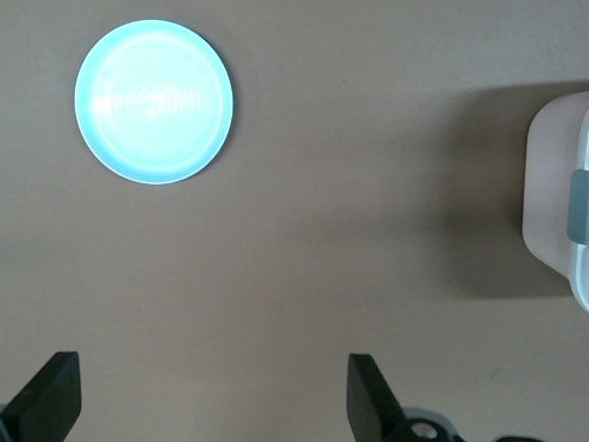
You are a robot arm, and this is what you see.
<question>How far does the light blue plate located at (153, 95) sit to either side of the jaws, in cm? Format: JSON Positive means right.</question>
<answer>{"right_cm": -9}</answer>
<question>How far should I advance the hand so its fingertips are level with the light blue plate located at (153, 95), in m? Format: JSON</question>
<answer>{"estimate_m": 0.38}</answer>
